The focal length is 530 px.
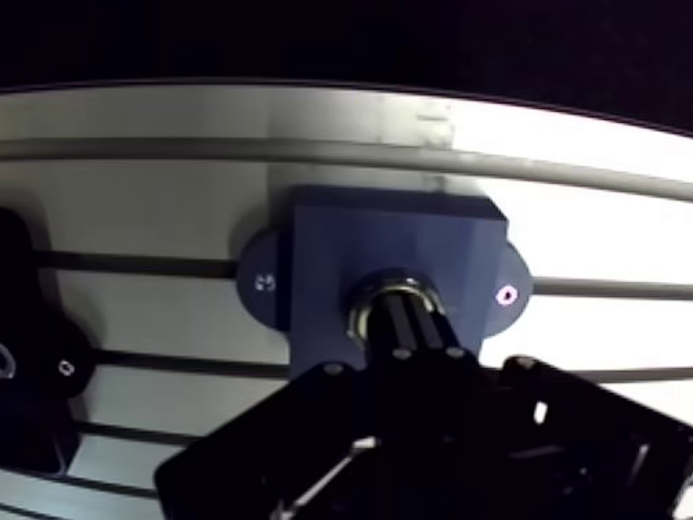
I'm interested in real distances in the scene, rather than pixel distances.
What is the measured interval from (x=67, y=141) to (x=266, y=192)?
86 mm

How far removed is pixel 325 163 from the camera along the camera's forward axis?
0.194 meters

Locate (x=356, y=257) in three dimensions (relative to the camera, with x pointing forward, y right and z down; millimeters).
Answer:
(182, 3, -1)

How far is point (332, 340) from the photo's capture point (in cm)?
19.5

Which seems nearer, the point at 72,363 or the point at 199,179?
the point at 199,179

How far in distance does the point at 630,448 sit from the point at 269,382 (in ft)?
0.550

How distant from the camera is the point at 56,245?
203mm

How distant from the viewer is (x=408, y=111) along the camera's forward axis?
0.186 m

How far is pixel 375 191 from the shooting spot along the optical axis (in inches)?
7.57

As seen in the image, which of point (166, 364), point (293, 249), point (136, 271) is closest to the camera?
point (293, 249)

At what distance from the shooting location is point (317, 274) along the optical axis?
0.605 feet

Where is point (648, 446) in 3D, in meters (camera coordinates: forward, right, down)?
(0.100, 0.068, 0.041)

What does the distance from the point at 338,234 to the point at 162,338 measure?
0.331 ft

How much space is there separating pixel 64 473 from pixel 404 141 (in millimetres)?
244

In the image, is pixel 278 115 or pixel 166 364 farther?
pixel 166 364

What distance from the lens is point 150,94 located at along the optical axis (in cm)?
17.9

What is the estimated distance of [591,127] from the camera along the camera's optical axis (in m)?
0.189

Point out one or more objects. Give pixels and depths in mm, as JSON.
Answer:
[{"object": "slotted table", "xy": [639, 173], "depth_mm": 201}, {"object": "bearing", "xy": [381, 296], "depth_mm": 177}, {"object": "blue housing", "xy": [328, 256], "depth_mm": 182}]
